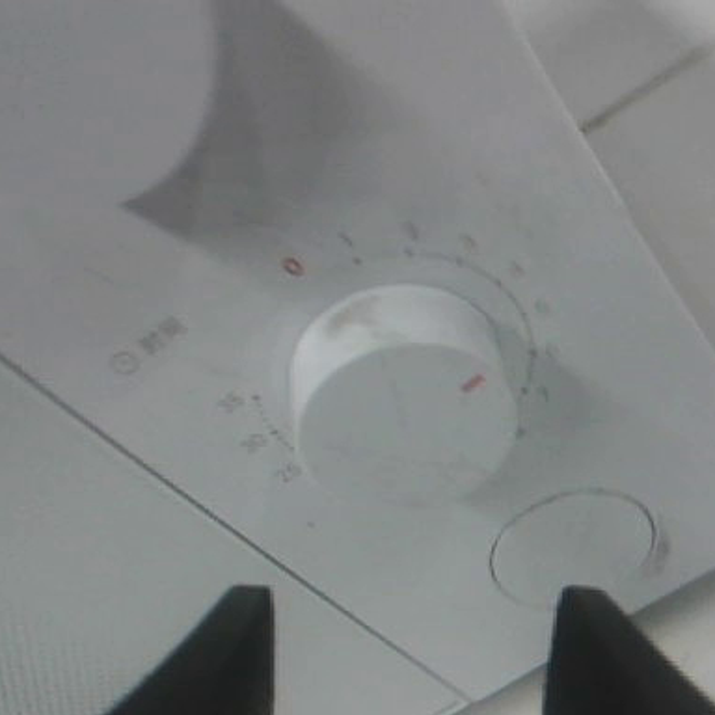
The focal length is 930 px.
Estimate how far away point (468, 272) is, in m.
0.151
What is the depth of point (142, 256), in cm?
14.1
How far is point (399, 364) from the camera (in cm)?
14.1
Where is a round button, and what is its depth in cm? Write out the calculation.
Pixel: (568, 546)
Edges: (489, 563), (653, 528)
Size in the image = sqrt((653 - 489)^2 + (563 - 528)^2) = 168 px
True size: about 3.5 cm
Depth = focal length * true size / size in the image = 930 * 3.5 / 168 = 19.4 cm
